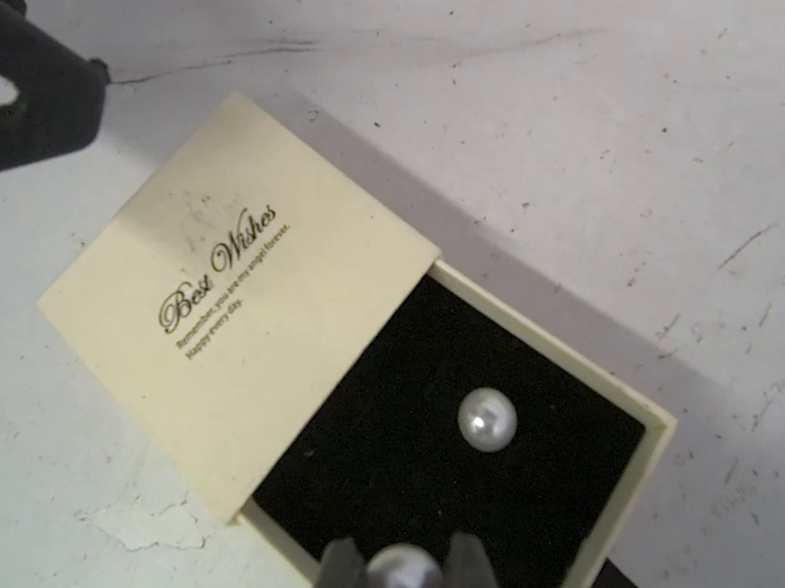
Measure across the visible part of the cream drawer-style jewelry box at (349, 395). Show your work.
Physical size ≈ 15.0 cm
Endpoints: (113, 219), (593, 578)
Size in pixels = √((593 - 113)² + (578 - 219)²) = 599 px
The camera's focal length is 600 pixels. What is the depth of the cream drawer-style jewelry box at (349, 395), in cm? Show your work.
Depth = focal length · physical size / size in pixels = 600 · 15.0 / 599 = 15.0 cm
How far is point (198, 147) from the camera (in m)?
0.176
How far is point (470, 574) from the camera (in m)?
0.084
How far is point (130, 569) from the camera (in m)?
0.170
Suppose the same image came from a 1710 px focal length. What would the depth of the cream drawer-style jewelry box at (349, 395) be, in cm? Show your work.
Depth = focal length · physical size / size in pixels = 1710 · 15.0 / 599 = 42.8 cm
